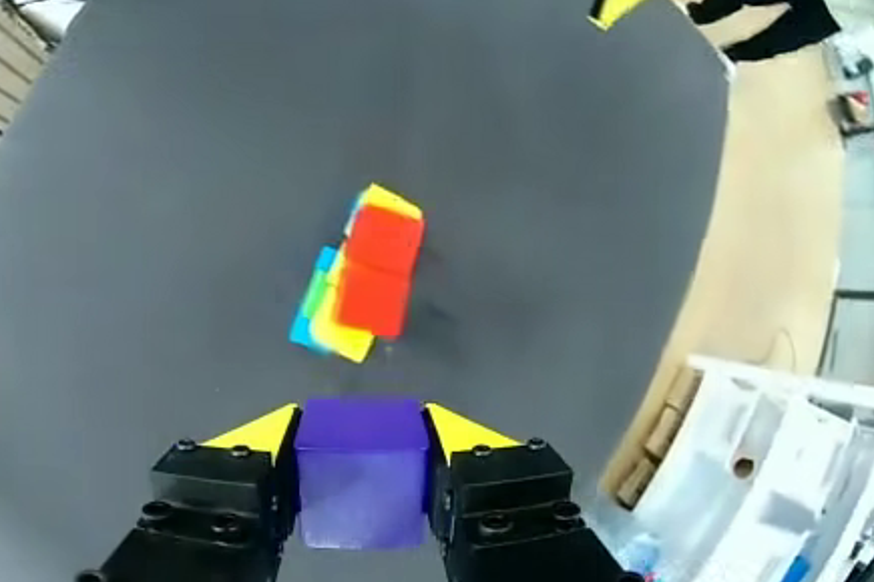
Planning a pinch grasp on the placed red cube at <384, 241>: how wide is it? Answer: Roughly 0.034 meters
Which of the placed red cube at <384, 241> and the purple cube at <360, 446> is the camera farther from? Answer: The placed red cube
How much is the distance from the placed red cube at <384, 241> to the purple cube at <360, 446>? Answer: Roughly 0.133 meters
